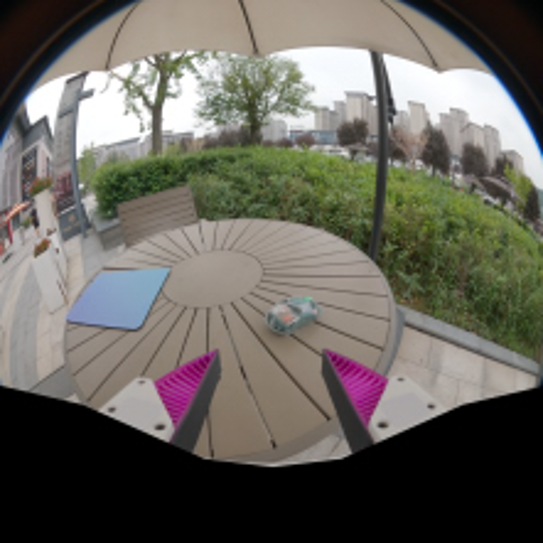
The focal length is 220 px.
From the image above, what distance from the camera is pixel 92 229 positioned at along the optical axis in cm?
346.9

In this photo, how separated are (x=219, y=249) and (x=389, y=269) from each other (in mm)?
1384

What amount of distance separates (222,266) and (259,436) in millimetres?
399

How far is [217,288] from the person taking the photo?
43.9cm

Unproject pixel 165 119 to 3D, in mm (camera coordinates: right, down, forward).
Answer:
(-2639, -3794, 3810)

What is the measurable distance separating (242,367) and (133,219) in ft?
3.729

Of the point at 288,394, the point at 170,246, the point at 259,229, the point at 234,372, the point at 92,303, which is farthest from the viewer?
the point at 259,229

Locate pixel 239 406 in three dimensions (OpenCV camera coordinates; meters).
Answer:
(-0.039, 0.165, 0.224)

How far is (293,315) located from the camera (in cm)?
33.3

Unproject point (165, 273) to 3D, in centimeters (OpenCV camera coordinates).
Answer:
(-25.7, 0.6, 48.0)

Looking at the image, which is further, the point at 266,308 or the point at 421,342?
the point at 421,342

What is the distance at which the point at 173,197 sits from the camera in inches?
45.63

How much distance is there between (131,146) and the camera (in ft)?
12.613

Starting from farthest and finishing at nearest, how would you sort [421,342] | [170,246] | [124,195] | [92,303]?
[124,195] → [421,342] → [170,246] → [92,303]

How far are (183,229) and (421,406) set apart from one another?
833 mm

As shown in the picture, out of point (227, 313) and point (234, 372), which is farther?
point (227, 313)

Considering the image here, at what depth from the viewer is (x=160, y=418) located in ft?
0.216

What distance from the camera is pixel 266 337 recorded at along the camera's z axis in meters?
0.324

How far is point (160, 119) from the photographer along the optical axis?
3.690 metres

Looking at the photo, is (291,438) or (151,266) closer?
(291,438)

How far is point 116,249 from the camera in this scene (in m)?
2.460

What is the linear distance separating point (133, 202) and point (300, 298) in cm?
116.1

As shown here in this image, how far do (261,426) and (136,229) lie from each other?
47.26 inches
